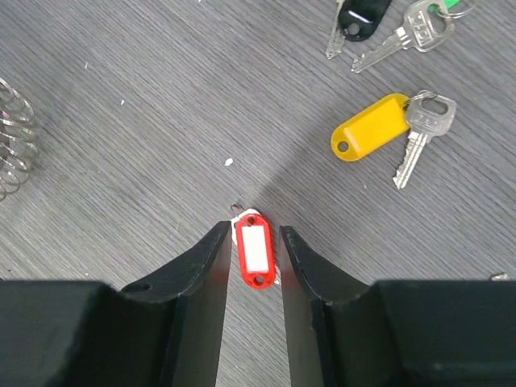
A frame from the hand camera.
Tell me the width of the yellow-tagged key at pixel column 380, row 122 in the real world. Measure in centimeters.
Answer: 2.2 centimetres
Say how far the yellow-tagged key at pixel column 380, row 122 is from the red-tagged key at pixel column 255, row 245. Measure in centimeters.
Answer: 10.0 centimetres
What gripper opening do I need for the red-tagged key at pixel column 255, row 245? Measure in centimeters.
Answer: 2.1 centimetres
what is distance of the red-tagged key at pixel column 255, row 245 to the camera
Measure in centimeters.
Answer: 19.1 centimetres
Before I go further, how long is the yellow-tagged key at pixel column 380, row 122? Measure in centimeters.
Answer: 4.2 centimetres
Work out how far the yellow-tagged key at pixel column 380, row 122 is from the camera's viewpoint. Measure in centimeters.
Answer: 17.0 centimetres
